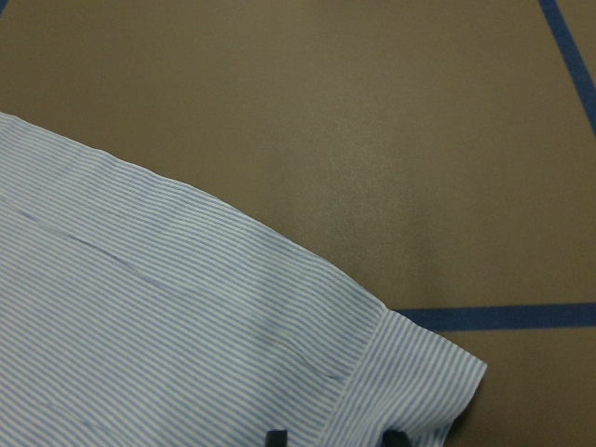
Along the camera's viewing axis, the point at (209, 342) is 18.8 cm out.
Comparing the point at (382, 162) with the point at (518, 366), the object at greater depth is the point at (382, 162).
A straight line from the point at (518, 366) to the point at (382, 162) would be 11.2 cm long.
Between the point at (490, 149) and the point at (237, 341), the one that lies farther from the camera is the point at (490, 149).
The z-distance from the camera to the point at (98, 144) is 25.5 cm.
Relative to the camera, the point at (237, 300) sits at a depth of 19.6 cm.
